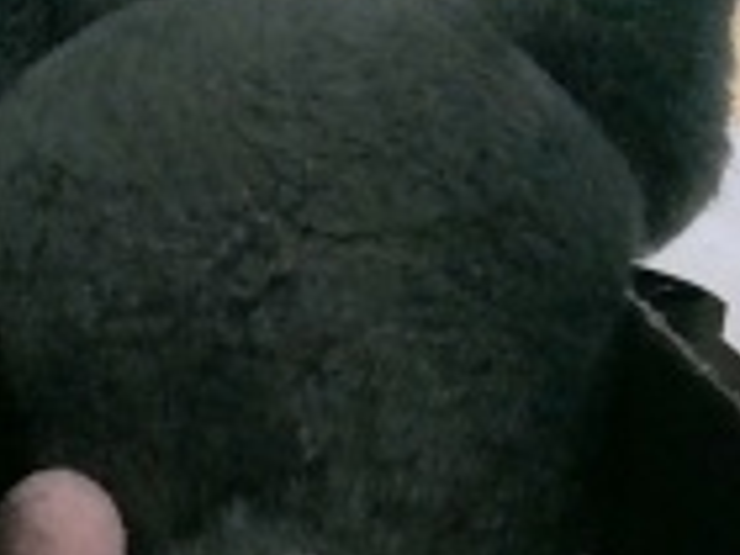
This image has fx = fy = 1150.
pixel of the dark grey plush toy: (303, 251)
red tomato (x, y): not in the image
